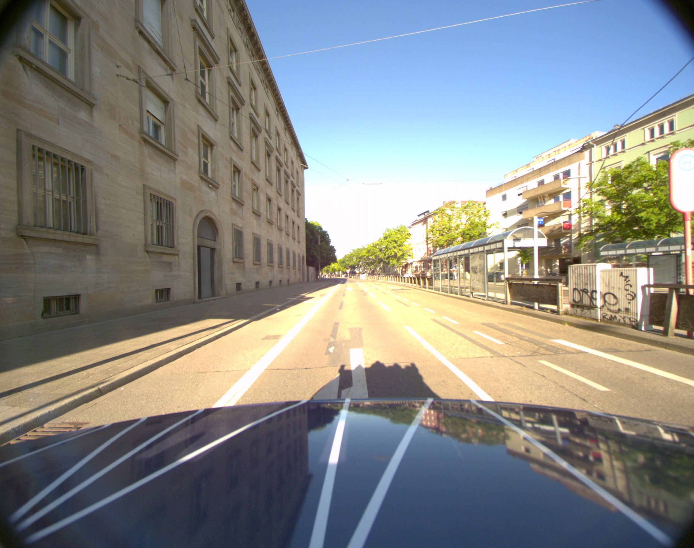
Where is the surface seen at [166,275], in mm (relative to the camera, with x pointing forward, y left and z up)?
(9928, 7401, 38)

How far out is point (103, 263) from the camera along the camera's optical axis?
737 centimetres

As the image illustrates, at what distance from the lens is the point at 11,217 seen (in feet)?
17.7

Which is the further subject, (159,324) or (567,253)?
(567,253)

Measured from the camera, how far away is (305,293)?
19846 mm

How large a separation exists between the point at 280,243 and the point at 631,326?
82.9 feet

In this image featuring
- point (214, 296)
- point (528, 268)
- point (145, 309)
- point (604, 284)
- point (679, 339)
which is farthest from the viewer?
point (528, 268)

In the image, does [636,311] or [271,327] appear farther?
[271,327]

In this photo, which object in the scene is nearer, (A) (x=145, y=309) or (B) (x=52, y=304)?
(B) (x=52, y=304)

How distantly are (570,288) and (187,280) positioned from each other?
46.7 feet

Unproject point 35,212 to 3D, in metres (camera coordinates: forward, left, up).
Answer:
(5.82, 7.47, 1.53)

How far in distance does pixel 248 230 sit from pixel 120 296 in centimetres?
1090

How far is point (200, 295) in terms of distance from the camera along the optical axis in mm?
12542

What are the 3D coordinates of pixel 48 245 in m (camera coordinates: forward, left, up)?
(5.98, 7.36, 0.77)

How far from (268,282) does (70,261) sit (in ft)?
51.3

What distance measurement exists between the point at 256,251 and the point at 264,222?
3.43 meters

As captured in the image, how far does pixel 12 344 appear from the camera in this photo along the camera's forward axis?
534 centimetres

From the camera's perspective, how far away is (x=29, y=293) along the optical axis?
5.67 metres

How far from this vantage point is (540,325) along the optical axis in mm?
6967

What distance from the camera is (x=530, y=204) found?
3526 cm

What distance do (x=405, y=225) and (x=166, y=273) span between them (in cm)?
6398

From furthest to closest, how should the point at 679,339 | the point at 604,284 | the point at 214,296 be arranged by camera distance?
the point at 214,296, the point at 604,284, the point at 679,339

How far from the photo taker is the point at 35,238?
5.71m
